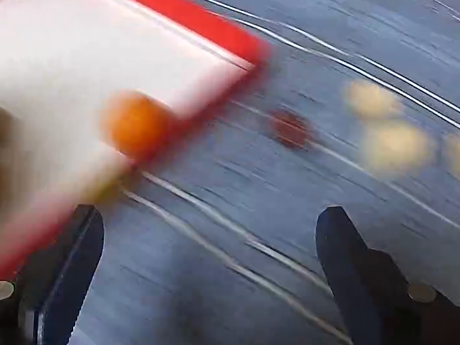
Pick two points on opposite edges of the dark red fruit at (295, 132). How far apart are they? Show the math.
Real size ~ 2.7 cm
Edges: (268, 118), (312, 142)
Apparent size = sqrt((312 - 268)**2 + (142 - 118)**2) = 50 px
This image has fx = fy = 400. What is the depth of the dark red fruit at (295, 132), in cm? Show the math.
Distance = focal length * real size / apparent size = 400 * 2.7 / 50 = 21.6 cm
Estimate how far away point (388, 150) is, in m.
0.186
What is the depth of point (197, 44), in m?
0.271
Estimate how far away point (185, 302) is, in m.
0.159
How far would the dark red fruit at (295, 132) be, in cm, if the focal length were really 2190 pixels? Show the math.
Distance = focal length * real size / apparent size = 2190 * 2.7 / 50 = 118.3 cm
